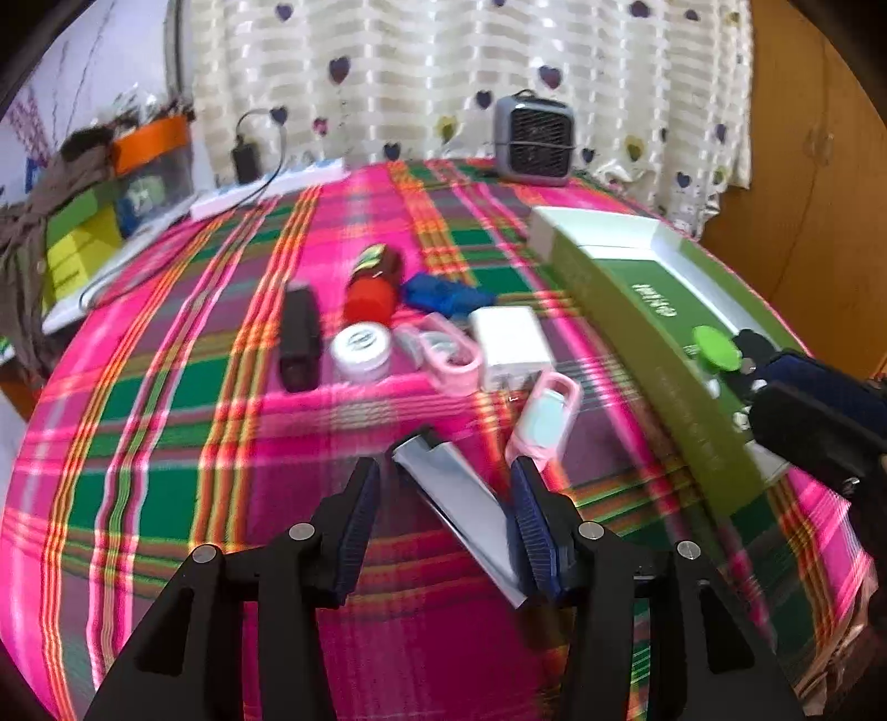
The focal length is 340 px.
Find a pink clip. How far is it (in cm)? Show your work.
Location: (450, 359)
Edges: (422, 369), (466, 336)
Span in pixels = √((466 − 422)² + (369 − 336)²) = 55 px
True span ≈ 2.5 cm
Depth = focal length × true span ÷ span in pixels = 340 × 2.5 ÷ 55 = 15.5 cm
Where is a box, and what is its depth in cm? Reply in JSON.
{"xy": [645, 284], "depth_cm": 23.0}
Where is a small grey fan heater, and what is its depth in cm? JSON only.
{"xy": [531, 126], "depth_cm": 34.9}
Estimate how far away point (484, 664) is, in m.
0.081
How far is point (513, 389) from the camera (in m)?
0.157
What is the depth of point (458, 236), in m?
0.277
